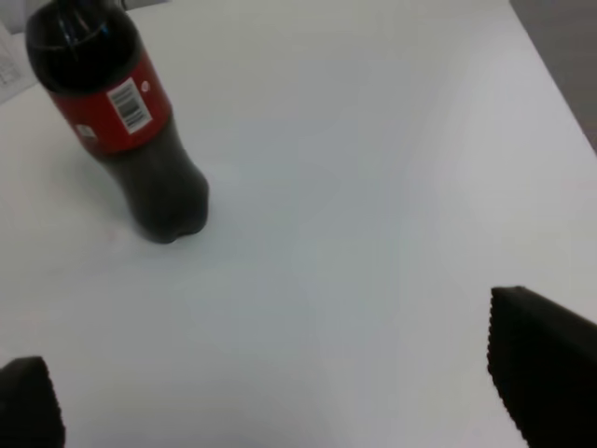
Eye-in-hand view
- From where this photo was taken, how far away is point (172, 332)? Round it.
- 37 cm
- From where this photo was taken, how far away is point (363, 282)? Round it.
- 37 cm
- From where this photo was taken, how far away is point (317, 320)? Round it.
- 36 cm
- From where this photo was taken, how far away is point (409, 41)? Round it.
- 51 cm
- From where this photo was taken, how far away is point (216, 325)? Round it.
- 37 cm
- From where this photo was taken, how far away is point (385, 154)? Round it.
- 43 cm
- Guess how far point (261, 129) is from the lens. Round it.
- 46 cm
